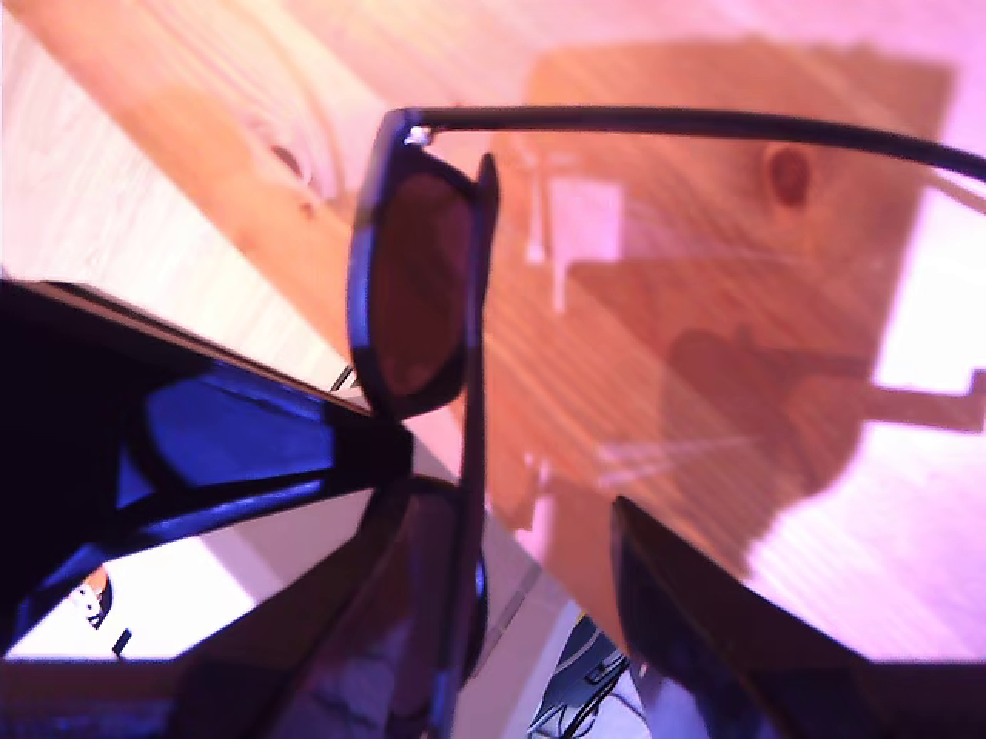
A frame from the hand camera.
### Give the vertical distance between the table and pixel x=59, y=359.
It's 0.149 m up.

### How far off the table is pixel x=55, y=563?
Its height is 0.154 m.

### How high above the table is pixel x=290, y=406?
Its height is 0.118 m.

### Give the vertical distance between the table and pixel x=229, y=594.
It's 0.000 m up.

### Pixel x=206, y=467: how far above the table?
Its height is 0.130 m.

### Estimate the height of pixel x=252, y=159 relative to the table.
Its height is 0.000 m.

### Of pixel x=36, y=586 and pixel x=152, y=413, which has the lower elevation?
It's pixel x=152, y=413.

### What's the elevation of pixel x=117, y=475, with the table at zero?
Its height is 0.142 m.

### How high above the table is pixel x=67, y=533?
It's 0.151 m up.

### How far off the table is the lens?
The camera is at 0.225 m.

